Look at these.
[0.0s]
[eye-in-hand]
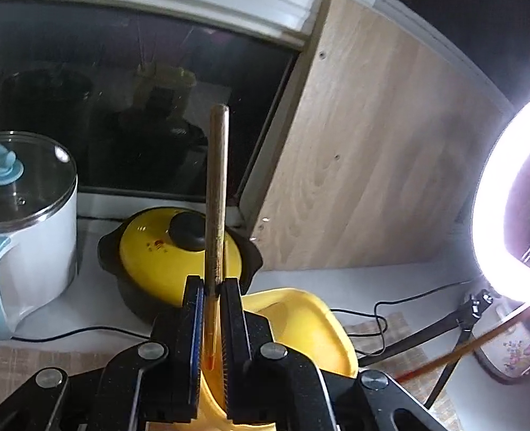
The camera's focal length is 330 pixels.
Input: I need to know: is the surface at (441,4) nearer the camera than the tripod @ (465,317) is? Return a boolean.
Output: False
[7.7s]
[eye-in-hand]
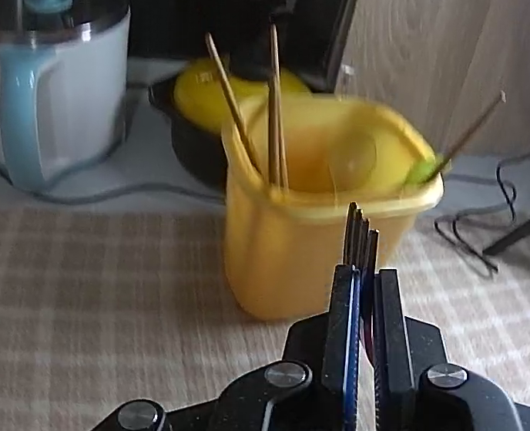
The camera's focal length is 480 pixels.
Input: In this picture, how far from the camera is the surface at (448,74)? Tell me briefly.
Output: Around 20.9 inches.
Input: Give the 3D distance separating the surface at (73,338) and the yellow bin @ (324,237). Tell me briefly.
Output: 7.9 inches or so.
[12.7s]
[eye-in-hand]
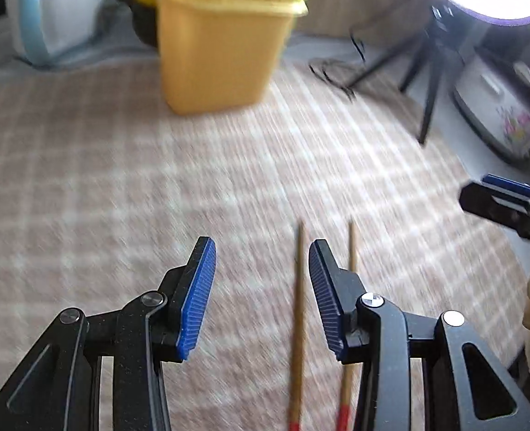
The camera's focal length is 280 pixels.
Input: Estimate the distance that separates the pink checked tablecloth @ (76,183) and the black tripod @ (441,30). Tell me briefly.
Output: Best guess: 18.4 inches.
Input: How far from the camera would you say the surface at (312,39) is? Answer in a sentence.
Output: I'd estimate 18.7 inches.
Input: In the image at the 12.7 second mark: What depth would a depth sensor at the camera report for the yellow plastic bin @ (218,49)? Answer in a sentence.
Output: It's about 8.6 inches away.
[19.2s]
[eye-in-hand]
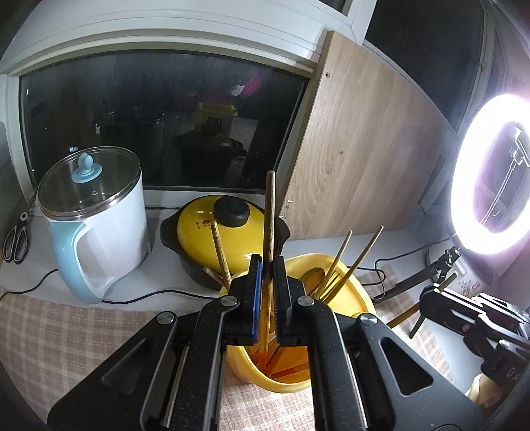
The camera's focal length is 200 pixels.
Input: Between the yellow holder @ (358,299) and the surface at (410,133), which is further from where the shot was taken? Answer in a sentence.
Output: It's the surface at (410,133).
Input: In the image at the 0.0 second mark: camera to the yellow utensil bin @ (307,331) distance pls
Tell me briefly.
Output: Roughly 11.9 inches.
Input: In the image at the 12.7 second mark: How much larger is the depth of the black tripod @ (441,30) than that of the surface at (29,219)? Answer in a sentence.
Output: It's 3.0 inches deeper.
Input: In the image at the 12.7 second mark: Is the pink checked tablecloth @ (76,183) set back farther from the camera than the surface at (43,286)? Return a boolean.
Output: True
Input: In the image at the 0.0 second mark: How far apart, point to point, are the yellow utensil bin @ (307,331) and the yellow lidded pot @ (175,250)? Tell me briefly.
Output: ~6.2 inches
